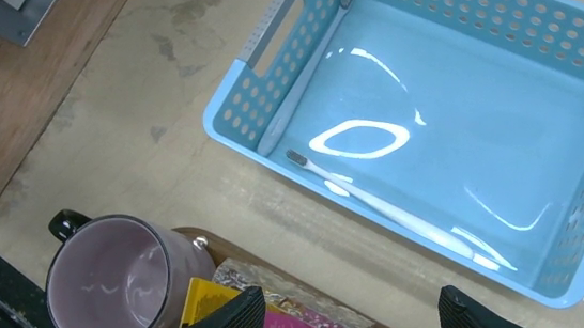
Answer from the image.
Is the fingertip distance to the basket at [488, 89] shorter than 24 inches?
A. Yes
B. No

A. Yes

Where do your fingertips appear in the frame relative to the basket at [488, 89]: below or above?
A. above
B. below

B. below

